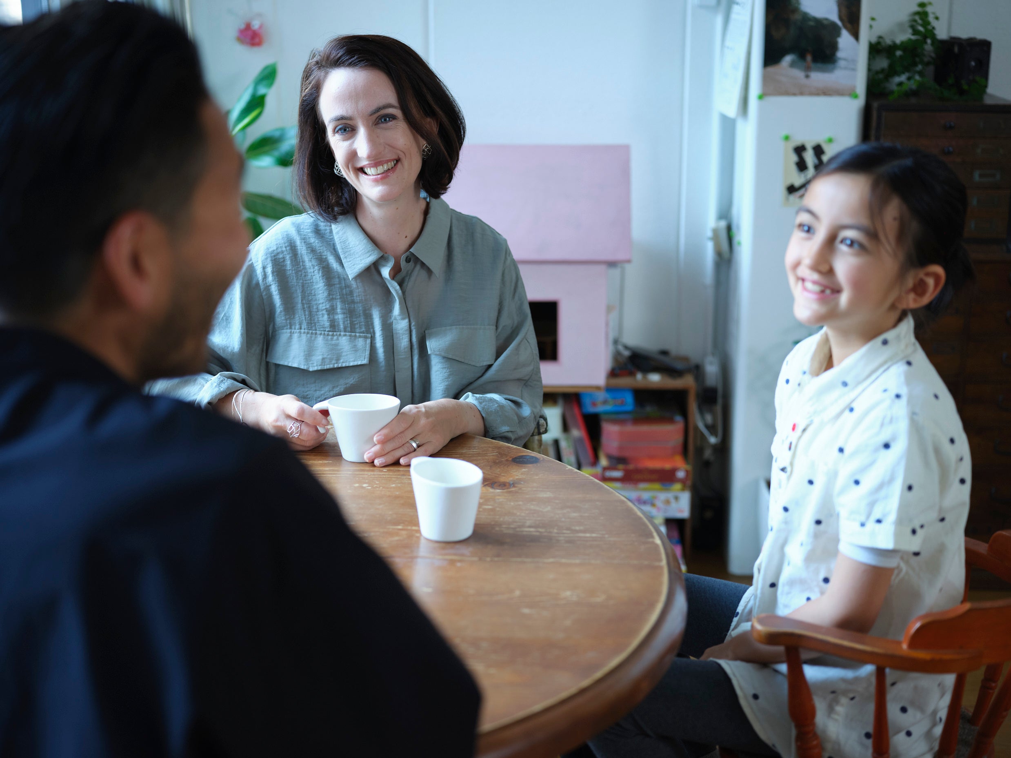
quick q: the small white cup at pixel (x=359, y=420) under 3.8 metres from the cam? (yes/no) yes
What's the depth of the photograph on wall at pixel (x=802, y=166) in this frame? 2.72 metres
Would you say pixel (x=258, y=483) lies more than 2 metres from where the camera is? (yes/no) no
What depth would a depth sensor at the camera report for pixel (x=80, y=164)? 1.23 metres
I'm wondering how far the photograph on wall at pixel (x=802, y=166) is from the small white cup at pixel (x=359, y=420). 1.29 metres
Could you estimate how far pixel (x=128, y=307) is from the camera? 1.26 metres
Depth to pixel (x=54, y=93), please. 1.23 metres
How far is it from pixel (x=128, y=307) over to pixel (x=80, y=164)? 0.14 metres
